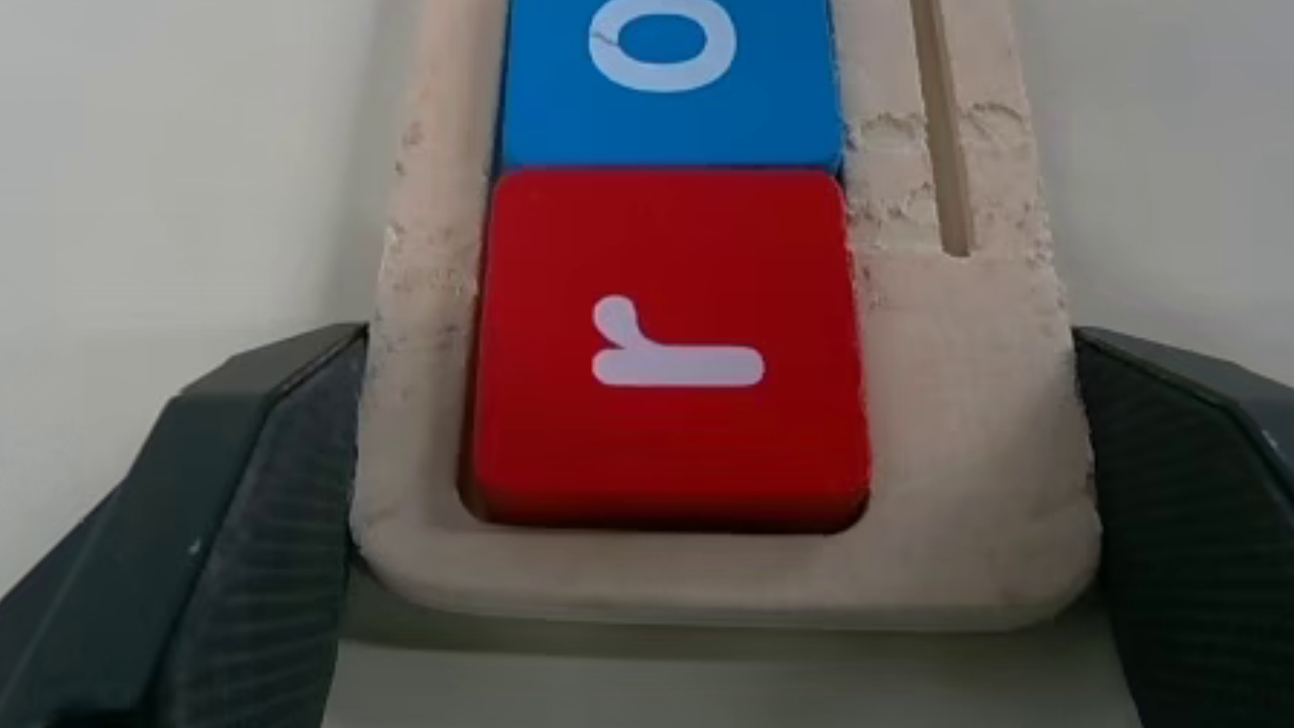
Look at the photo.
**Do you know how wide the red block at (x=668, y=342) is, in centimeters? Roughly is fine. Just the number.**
3

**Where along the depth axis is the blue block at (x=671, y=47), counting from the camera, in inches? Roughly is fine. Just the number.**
4

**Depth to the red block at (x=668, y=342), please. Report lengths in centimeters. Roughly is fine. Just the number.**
9

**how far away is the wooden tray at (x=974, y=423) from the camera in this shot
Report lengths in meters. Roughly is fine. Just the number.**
0.09

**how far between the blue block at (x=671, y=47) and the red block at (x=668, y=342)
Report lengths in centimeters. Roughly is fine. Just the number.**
3

